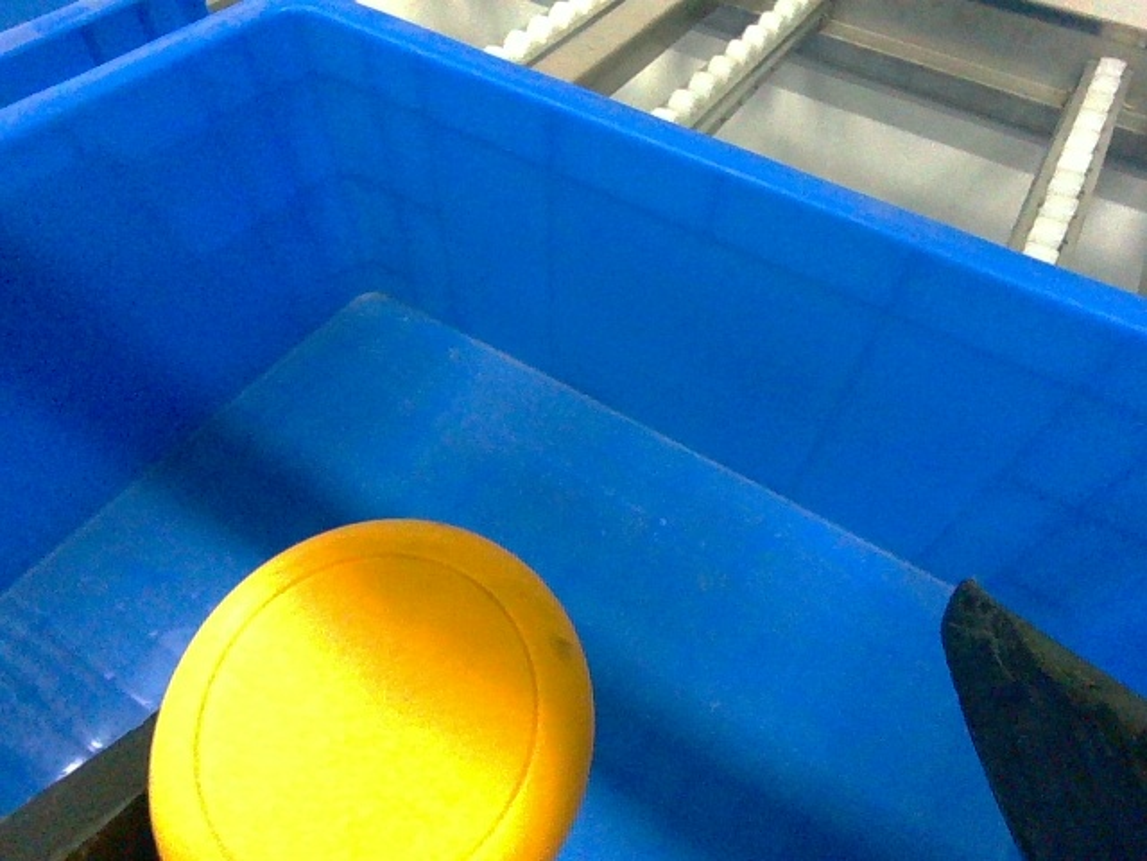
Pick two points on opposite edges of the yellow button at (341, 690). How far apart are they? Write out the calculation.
True size ≈ 4.1 cm
Endpoints: (169, 690), (590, 690)
Size in pixels = 590 - 169 = 421 px
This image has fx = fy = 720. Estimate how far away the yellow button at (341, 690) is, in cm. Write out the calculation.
Depth = focal length * true size / size in pixels = 720 * 4.1 / 421 = 7.0 cm
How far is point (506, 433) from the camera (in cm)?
36.2
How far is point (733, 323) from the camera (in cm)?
27.9
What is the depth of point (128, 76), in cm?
26.0
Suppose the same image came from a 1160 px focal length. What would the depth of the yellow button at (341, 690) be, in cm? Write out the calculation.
Depth = focal length * true size / size in pixels = 1160 * 4.1 / 421 = 11.3 cm
